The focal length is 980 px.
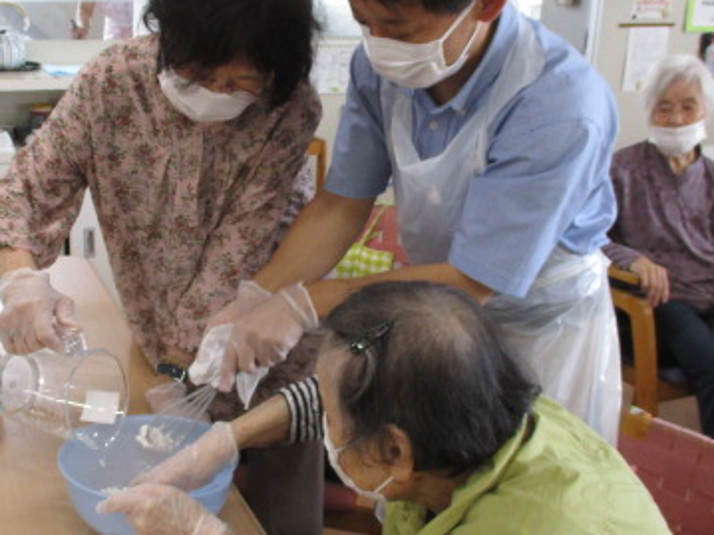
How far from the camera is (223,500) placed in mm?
1225

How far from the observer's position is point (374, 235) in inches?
112

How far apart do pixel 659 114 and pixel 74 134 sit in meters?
2.08

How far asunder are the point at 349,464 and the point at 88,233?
2748 millimetres

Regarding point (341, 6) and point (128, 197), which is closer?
point (128, 197)

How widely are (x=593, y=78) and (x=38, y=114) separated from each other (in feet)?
8.99

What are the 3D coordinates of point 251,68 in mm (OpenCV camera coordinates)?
(-147, -275, 1358)

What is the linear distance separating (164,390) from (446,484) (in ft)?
1.90

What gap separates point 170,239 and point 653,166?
197 centimetres

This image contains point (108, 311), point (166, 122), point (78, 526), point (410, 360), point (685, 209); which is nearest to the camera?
point (410, 360)

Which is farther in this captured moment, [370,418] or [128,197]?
[128,197]

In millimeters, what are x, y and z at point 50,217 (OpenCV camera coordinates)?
(-498, -82, 1559)

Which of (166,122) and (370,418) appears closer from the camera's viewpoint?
(370,418)

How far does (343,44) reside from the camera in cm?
433

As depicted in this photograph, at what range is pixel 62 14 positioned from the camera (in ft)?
12.4

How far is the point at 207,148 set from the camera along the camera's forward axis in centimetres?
151

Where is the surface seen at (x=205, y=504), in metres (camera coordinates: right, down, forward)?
(-0.19, 0.29, 1.19)

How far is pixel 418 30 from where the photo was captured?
4.15 feet

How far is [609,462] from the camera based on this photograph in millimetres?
1107

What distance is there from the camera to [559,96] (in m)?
1.33

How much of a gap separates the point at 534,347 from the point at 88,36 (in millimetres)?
2838

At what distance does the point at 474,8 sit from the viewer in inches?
50.1

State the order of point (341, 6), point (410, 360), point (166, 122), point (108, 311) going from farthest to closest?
point (341, 6)
point (108, 311)
point (166, 122)
point (410, 360)
